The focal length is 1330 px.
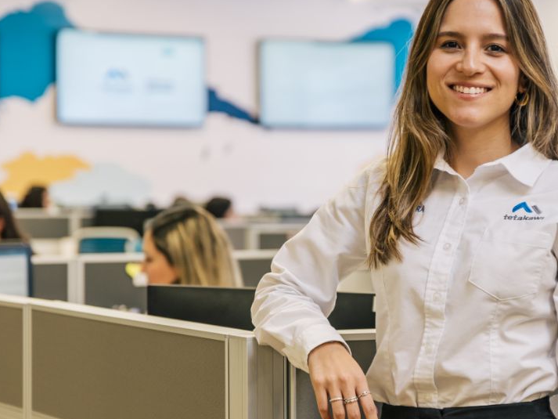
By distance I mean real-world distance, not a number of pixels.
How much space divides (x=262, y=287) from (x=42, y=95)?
9.43m

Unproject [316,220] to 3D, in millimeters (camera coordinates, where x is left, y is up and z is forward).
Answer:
(-50, -15, 1777)

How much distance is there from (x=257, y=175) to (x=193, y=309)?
928 centimetres

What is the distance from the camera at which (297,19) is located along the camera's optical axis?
38.8ft

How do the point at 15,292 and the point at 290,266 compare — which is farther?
the point at 15,292

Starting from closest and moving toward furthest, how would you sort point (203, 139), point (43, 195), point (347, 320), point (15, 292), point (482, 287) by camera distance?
1. point (482, 287)
2. point (347, 320)
3. point (15, 292)
4. point (43, 195)
5. point (203, 139)

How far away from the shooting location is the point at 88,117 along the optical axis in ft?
36.4

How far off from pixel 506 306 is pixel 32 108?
9.64m

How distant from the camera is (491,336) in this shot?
5.22ft

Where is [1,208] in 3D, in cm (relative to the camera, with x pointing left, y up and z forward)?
(96, 0, 473)

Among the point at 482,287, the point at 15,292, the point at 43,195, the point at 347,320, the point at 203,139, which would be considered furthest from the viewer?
the point at 203,139

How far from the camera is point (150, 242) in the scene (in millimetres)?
3543

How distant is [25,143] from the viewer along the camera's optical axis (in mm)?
10885

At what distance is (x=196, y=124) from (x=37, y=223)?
3150mm

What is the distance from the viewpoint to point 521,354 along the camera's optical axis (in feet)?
5.18

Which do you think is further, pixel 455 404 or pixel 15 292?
pixel 15 292

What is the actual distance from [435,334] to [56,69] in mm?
9663

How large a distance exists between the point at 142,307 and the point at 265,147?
7141 millimetres

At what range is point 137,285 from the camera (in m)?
4.59

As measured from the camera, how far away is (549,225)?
159cm

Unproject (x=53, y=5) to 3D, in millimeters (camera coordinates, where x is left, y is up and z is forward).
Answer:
(1822, 1650, 10996)

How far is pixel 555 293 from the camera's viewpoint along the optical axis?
62.3 inches

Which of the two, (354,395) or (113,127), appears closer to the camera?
(354,395)
